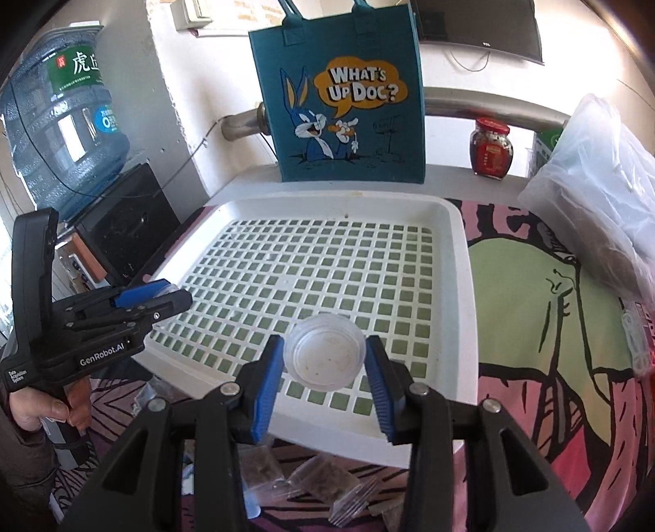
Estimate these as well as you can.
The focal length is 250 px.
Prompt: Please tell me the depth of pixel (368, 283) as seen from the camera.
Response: Close to 21.4 cm.

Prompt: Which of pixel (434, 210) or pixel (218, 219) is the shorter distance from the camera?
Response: Going with pixel (434, 210).

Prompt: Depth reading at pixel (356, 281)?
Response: Looks like 21.9 cm.

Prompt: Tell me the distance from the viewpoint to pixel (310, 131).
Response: Its depth is about 36.8 cm.

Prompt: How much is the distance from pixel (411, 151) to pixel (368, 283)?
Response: Estimated: 24.9 cm.

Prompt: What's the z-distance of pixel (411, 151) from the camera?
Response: 33.3 cm or so.

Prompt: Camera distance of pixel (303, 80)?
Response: 30.7 cm or so.

